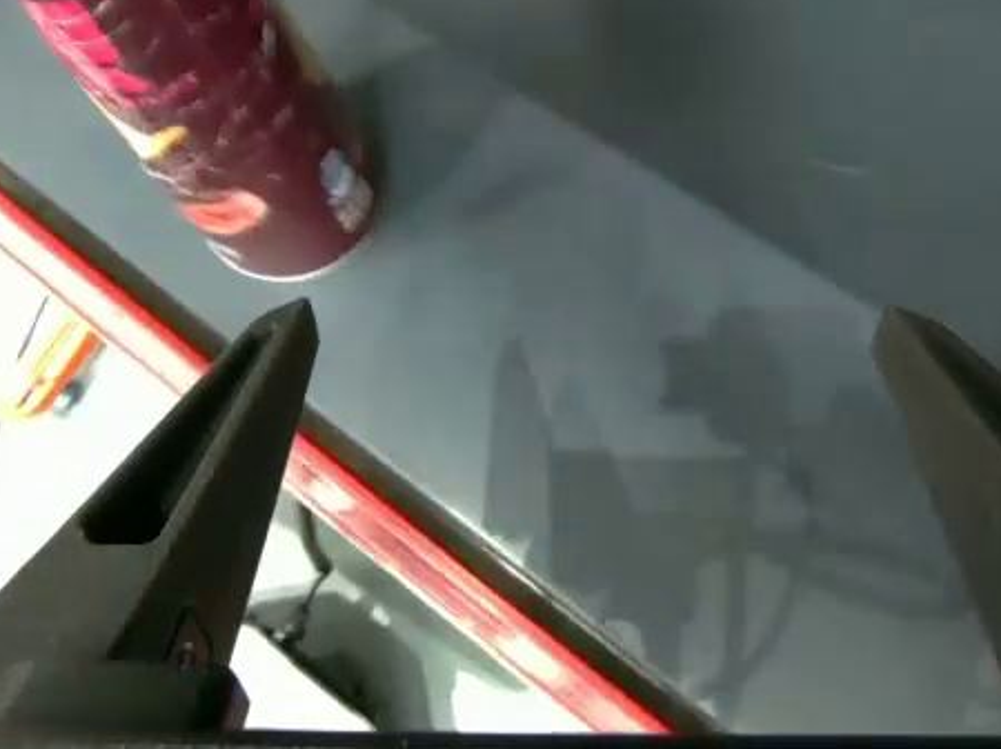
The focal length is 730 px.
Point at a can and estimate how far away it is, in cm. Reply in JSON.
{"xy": [187, 61], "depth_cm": 15.9}
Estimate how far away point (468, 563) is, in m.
0.24
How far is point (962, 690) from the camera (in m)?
0.23
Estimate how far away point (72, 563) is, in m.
0.07
